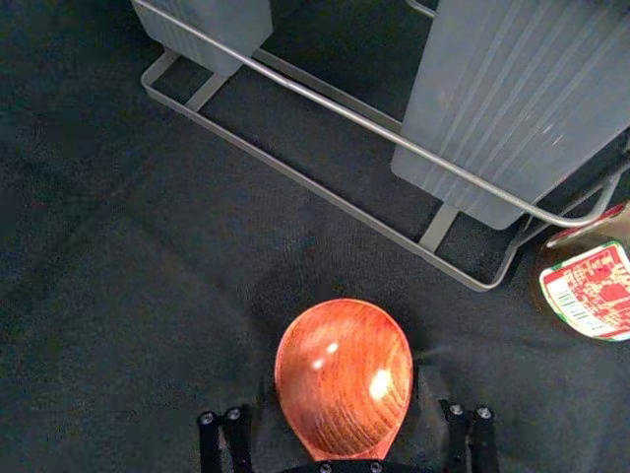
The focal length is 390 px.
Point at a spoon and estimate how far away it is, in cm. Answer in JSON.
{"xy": [345, 365], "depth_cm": 17.9}
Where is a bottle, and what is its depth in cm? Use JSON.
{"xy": [581, 285], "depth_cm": 16.4}
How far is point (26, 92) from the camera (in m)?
0.25
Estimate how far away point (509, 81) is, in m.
0.11
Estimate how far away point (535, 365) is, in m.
0.19
